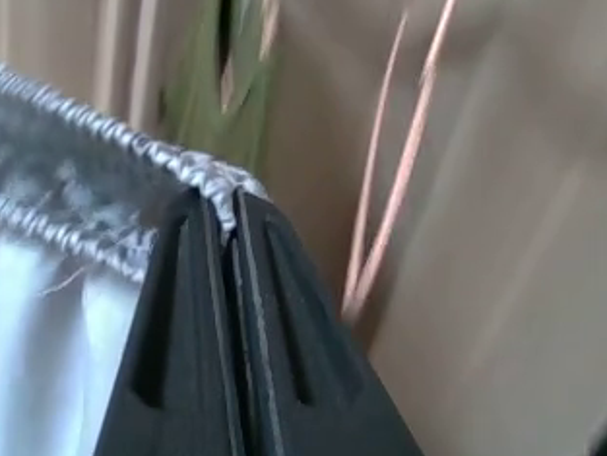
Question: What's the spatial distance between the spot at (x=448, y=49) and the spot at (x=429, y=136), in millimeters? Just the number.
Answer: 81

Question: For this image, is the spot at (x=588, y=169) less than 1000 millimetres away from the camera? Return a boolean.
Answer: true

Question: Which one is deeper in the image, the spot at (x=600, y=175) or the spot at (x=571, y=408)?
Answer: spot at (x=571, y=408)

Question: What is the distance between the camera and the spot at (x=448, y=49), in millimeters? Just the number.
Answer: 581

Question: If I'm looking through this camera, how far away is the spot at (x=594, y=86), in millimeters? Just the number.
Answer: 558

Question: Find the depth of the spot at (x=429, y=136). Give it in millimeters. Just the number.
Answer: 620

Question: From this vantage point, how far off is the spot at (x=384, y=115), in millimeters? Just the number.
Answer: 630

